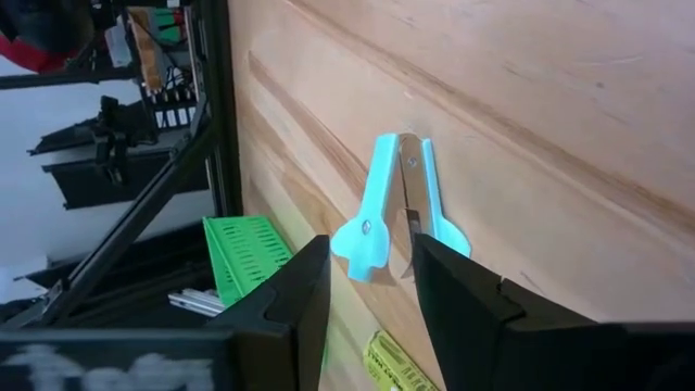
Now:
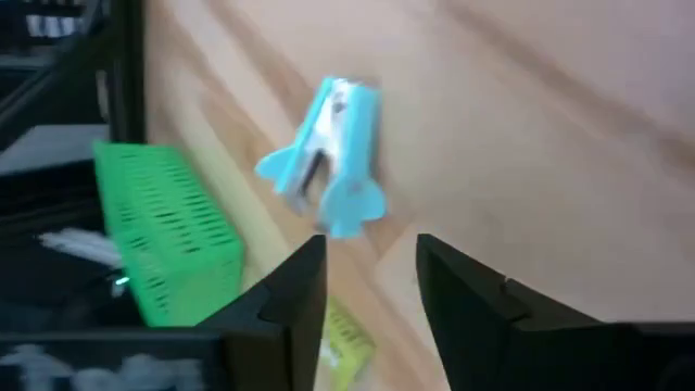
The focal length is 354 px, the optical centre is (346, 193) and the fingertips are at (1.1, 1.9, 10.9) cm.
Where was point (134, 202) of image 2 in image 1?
[234, 266]
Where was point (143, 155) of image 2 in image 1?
[240, 226]
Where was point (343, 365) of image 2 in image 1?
out of view
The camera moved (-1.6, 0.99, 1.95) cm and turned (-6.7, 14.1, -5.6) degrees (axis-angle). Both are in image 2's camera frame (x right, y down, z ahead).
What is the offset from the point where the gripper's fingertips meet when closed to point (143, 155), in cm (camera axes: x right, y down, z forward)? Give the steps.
Same point in image 1: (240, 226)
Lens distortion: small
Corrected for the turn = (240, 226) rotated by (6.7, -14.1, 5.6) degrees = (135, 169)
Parallax in y = 169 - 155 = 14 px
Pixels from centre = 169 - 193 = -24 px
Depth = (focal length · move down - pixels from centre · move ahead) / parallax = (354 · 0.99 - (-24) · 1.95) / 14 = (350.46 - (-46.8)) / 14 = 397.26 / 14 = 28.4 cm
Right of the camera = (x - centre x) · depth / focal length = (143 - 346) · 28.4 / 354 = -16.3 cm
Down from the camera = (y - centre y) · depth / focal length = (155 - 193) · 28.4 / 354 = -3.0 cm
From the fingertips = (right, down, depth) - fingertips = (-16.3, -3.0, 28.4) - (1.1, 1.9, 10.9) = (-17.4, -4.9, 17.5) cm
If I closed now, would that point be between the fingertips? no
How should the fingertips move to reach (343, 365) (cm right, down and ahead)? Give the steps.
Same point in image 1: out of view, so can't triangulate
Depth by eye ≈ 16.4 cm
Right of the camera = (x - centre x) · depth / focal length = (343 - 346) · 16.4 / 354 = -0.1 cm
Down from the camera = (y - centre y) · depth / focal length = (365 - 193) · 16.4 / 354 = 8.0 cm
From the fingertips = (right, down, depth) - fingertips = (-0.1, 8.0, 16.4) - (1.1, 1.9, 10.9) = (-1.2, 6.1, 5.5) cm
If I closed now, would that point be between the fingertips? no
